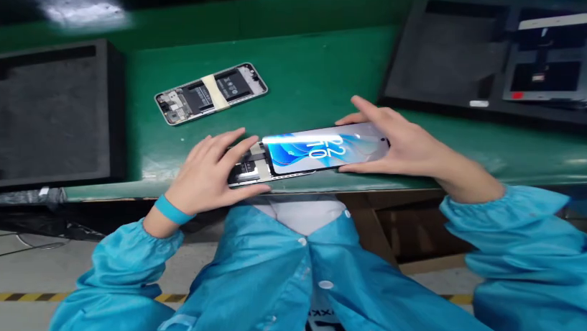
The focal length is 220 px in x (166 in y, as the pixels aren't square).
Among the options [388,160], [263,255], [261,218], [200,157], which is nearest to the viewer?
[200,157]

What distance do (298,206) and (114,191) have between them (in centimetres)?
32.5

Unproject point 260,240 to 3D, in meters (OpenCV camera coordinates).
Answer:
(-0.065, 0.198, 0.437)

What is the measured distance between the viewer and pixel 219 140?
0.930 feet

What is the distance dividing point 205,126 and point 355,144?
0.22 m

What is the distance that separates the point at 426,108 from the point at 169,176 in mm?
398

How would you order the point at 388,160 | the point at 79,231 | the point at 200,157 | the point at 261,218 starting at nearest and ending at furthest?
the point at 200,157 → the point at 388,160 → the point at 261,218 → the point at 79,231

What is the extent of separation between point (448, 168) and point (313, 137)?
0.16 metres

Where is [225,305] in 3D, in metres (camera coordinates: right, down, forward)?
(-0.078, 0.217, 0.246)

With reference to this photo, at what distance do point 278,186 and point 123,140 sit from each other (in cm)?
26.7

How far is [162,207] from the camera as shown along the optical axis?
0.26m

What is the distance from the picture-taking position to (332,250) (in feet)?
1.28

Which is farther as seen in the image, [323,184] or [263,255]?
[263,255]

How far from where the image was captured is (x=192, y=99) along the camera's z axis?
32.7 cm

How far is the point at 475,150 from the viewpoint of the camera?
37.2cm

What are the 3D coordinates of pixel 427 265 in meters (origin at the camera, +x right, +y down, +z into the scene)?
(0.493, 0.509, 0.974)

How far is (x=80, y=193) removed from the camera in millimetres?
299

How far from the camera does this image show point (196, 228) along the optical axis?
0.93m

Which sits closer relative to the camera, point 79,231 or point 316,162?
point 316,162

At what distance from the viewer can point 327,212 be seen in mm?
452

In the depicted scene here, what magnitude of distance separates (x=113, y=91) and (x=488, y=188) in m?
0.52

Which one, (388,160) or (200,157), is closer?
(200,157)

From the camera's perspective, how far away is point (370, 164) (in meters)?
0.31
